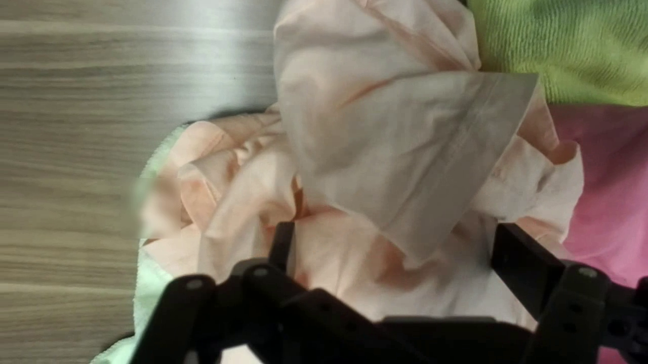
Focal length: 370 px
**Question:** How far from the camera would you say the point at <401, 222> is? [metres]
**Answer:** Its depth is about 0.153 metres.

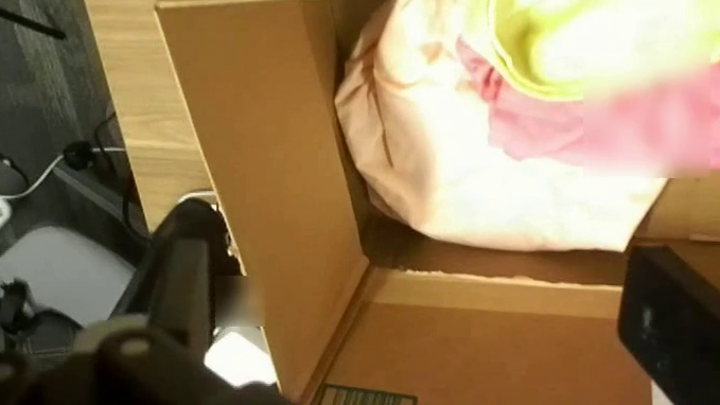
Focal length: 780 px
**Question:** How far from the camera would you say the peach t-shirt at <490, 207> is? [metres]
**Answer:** Its depth is about 0.701 metres.

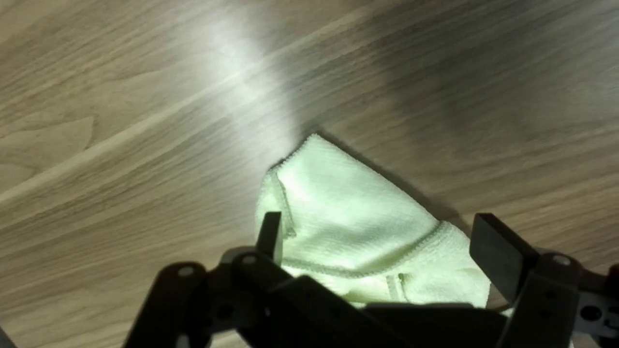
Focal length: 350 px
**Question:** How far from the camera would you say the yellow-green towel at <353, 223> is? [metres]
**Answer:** Its depth is about 0.220 metres.

